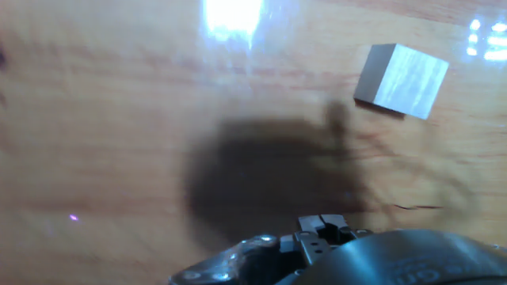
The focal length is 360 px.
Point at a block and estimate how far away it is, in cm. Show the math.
Pixel: (404, 74)
Edge pixels: (364, 66), (437, 93)
Span in the image = √((437 - 364)² + (93 - 66)²) = 78 px
Real span ≈ 8.0 cm
Distance from the camera = focal length × real span / span in the image = 360 × 8.0 / 78 = 36.9 cm
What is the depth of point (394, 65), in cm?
35.0
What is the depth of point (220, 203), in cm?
43.4
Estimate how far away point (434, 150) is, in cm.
43.4
